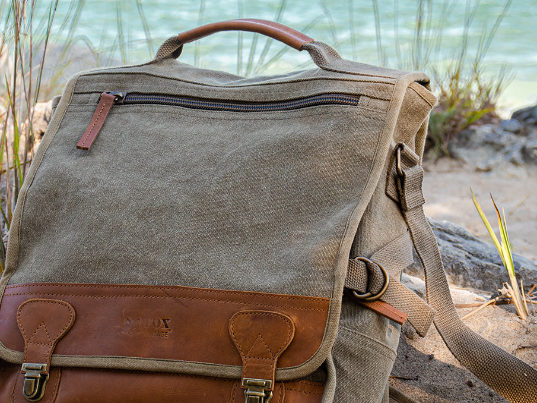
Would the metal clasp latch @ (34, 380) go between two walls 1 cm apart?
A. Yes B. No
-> B
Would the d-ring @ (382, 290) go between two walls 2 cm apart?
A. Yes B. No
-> B
